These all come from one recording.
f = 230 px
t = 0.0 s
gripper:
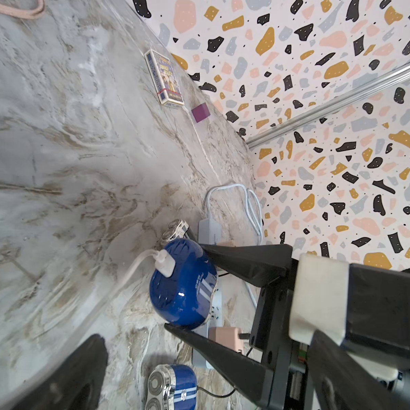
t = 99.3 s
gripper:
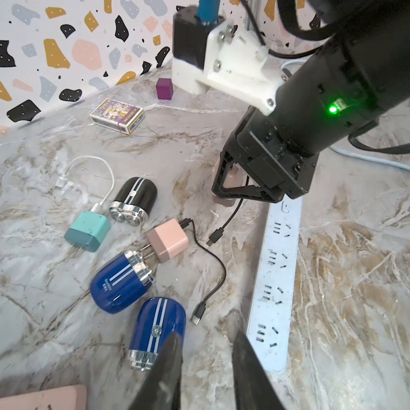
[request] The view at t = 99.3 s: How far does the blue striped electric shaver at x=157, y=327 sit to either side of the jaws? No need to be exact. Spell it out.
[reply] Left by two inches
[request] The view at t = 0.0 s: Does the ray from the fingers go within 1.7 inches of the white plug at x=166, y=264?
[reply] Yes
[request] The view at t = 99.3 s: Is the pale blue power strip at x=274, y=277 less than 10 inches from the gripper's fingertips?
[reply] Yes
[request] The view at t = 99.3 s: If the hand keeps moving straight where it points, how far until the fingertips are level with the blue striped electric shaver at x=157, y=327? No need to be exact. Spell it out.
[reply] Four inches
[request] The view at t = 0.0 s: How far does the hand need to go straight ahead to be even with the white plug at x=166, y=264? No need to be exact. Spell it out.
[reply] Two inches
